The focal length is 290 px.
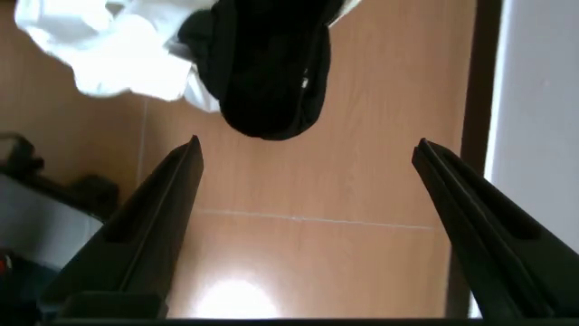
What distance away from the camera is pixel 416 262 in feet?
2.498

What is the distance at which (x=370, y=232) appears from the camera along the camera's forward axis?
749mm

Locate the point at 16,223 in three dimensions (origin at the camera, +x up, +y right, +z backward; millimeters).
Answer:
(-93, -436, -464)

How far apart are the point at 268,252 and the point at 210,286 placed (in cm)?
16.2

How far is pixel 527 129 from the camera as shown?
60.9 cm

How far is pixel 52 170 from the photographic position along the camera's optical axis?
67.6cm

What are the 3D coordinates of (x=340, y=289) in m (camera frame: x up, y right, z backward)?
(-0.316, 0.131, -0.745)

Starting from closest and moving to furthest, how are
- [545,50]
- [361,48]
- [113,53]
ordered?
[113,53], [545,50], [361,48]

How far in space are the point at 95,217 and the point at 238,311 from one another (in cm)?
41.2

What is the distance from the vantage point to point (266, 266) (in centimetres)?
72.5

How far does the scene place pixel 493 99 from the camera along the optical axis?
2.272 ft

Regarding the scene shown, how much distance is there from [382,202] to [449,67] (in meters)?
0.396

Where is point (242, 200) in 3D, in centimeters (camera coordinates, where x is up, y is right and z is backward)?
(-8.8, -11.5, -71.9)

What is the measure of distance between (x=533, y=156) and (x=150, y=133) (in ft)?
2.750

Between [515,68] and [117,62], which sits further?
[515,68]

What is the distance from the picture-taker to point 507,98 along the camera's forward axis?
0.661 meters

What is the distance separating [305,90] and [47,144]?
2.198 feet

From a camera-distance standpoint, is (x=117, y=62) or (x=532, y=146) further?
(x=532, y=146)

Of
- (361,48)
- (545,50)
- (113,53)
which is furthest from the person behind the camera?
(361,48)

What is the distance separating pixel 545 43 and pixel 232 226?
770 mm

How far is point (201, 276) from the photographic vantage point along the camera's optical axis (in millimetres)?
709

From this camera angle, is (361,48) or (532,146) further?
(361,48)

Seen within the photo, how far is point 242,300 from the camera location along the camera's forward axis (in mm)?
719
